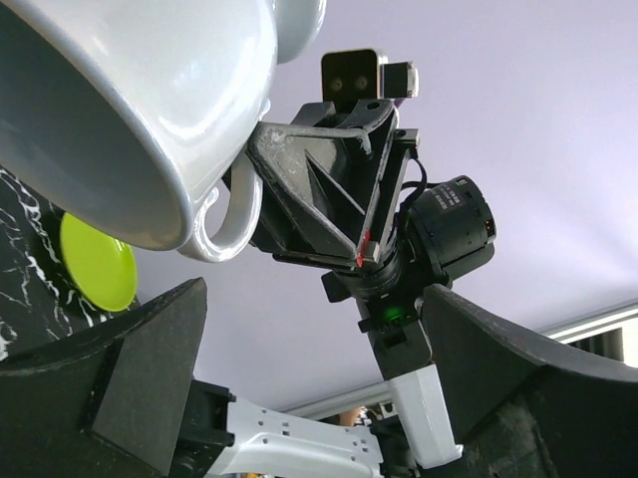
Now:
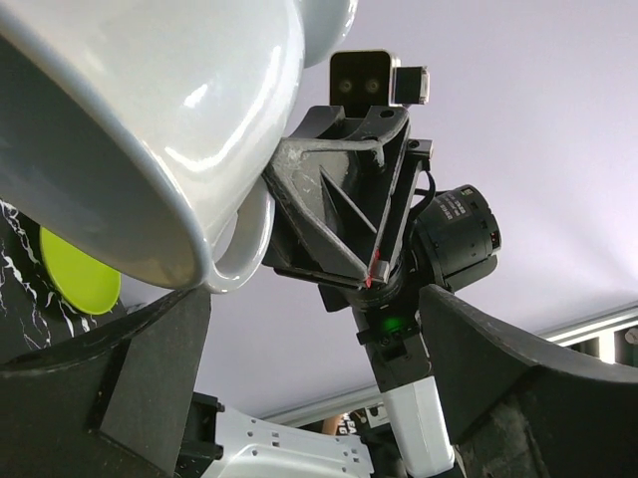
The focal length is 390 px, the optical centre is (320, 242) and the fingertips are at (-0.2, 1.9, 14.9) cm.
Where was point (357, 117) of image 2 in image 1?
[348, 112]
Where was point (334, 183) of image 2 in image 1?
[321, 168]
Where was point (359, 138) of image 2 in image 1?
[345, 127]
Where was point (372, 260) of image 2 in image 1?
[361, 240]
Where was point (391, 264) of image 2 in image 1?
[381, 245]
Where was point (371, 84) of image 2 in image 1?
[360, 81]
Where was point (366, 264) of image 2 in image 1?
[355, 243]
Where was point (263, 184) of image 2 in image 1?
[249, 164]
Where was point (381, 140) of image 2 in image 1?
[366, 129]
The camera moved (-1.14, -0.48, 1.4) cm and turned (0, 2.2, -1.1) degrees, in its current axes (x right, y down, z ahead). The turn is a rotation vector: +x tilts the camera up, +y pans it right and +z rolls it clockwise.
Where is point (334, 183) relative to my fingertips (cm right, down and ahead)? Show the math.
Match in image 1: (321, 168)
Lens distortion: small
Without the rotation = (321, 168) rotated by (0, -2.2, 1.1) degrees = (307, 168)
Shift in x = 307 - 334 = -27 px
Pixels from centre = 307 - 320 = -13 px
Depth = (focal length * move right - pixels from centre * move ahead) / shift = (390 * (-1.14) - (-13) * 1.4) / (-27) = (-444.6 - (-18.2)) / (-27) = -426.4 / (-27) = 15.8 cm
Right of the camera = (x - centre x) * depth / focal length = (334 - 320) * 15.8 / 390 = 0.6 cm
Down from the camera = (y - centre y) * depth / focal length = (183 - 242) * 15.8 / 390 = -2.4 cm
Offset = (right, down, depth) - fingertips = (0.6, -2.4, 15.8) - (-0.2, 1.9, 14.9) = (0.8, -4.3, 0.9) cm
If I closed now, would that point be between the fingertips? no
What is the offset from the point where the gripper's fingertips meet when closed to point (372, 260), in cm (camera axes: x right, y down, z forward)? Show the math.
Match in image 1: (361, 240)
Lens distortion: small
Without the rotation = (361, 240) rotated by (0, -2.2, 1.1) degrees = (346, 241)
Shift in x = 346 - 372 = -26 px
Pixels from centre = 346 - 320 = 26 px
Depth = (focal length * move right - pixels from centre * move ahead) / shift = (390 * (-1.14) - 26 * 1.4) / (-26) = (-444.6 - 36.4) / (-26) = -481 / (-26) = 18.5 cm
Right of the camera = (x - centre x) * depth / focal length = (372 - 320) * 18.5 / 390 = 2.5 cm
Down from the camera = (y - centre y) * depth / focal length = (260 - 242) * 18.5 / 390 = 0.9 cm
Offset = (right, down, depth) - fingertips = (2.5, 0.9, 18.5) - (-0.2, 1.9, 14.9) = (2.7, -1.0, 3.6) cm
If I closed now, would that point be between the fingertips? no
